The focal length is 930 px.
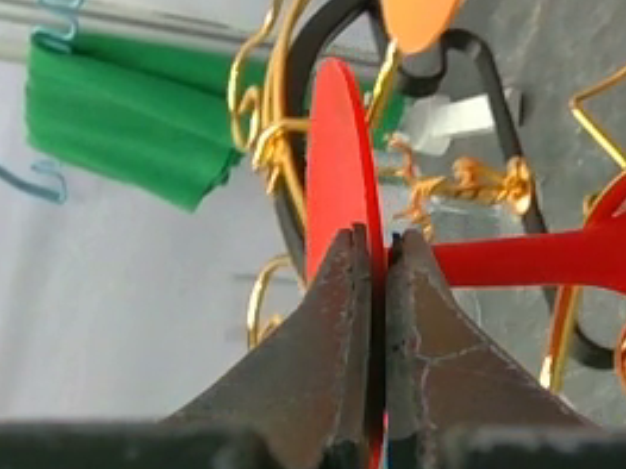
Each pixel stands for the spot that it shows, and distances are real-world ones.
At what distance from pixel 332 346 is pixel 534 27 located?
69.8 cm

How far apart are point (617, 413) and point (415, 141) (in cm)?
38.7

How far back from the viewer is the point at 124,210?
1033 mm

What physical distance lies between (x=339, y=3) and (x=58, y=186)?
71.9 cm

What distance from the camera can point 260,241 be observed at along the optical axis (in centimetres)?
107.0

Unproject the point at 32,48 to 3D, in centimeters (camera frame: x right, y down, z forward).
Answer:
(-21.6, -14.4, 72.7)

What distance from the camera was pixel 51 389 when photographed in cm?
98.3

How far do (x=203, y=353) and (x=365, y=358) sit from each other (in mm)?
950

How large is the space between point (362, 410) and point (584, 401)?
579 millimetres

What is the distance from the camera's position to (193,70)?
0.763 metres

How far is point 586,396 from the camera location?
62.3cm

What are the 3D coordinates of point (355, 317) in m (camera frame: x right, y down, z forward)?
(0.005, 0.009, 0.105)

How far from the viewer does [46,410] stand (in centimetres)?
97.8

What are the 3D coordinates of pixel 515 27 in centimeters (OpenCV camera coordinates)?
(17.5, -17.9, 78.0)

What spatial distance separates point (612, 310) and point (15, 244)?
2.109ft

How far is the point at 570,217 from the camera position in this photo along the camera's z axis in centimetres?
66.4

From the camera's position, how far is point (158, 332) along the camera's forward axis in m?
1.022

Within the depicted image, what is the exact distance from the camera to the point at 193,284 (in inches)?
41.01
